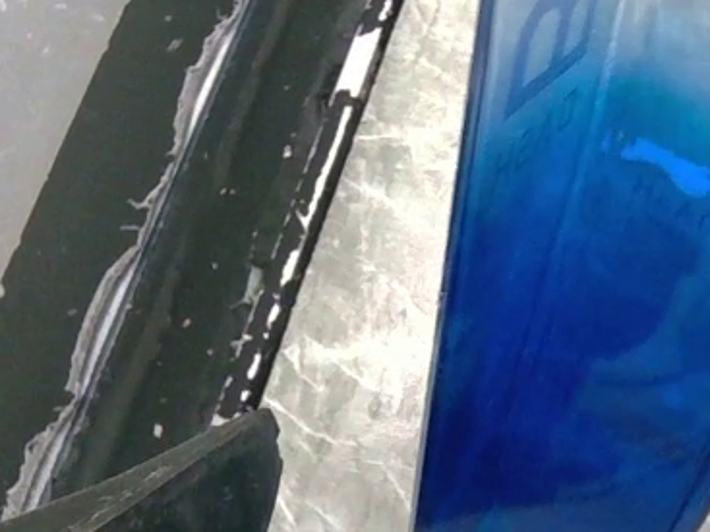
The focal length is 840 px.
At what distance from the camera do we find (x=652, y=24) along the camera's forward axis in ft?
0.356

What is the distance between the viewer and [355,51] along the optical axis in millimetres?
364

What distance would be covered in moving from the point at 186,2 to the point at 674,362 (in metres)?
0.318

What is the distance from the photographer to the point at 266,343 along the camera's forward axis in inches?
12.78

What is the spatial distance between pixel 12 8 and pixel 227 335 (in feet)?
0.652

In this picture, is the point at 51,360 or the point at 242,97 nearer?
the point at 51,360

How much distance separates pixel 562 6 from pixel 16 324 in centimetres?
29.5

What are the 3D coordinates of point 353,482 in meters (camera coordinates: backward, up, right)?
(-0.293, -0.075, 0.000)

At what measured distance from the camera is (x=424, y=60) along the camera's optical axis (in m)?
0.352

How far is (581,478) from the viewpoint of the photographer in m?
0.155

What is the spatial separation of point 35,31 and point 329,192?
0.543 feet

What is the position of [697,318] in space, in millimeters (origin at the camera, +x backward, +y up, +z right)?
(-125, -8, 54)

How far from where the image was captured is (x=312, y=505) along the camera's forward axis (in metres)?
0.295

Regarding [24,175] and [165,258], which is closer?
[165,258]

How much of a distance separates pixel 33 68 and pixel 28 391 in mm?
148

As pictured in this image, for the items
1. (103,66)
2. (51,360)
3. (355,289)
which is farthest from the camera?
(103,66)

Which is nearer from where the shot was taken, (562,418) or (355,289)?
(562,418)

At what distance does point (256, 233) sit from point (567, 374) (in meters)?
0.215

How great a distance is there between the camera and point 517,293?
14.0 centimetres

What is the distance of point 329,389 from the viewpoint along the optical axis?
0.309 meters

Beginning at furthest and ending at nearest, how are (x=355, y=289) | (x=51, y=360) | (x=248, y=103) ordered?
(x=248, y=103), (x=51, y=360), (x=355, y=289)

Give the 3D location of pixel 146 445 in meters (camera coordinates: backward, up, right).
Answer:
(-0.323, -0.066, -0.073)

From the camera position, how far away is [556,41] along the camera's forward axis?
0.117m
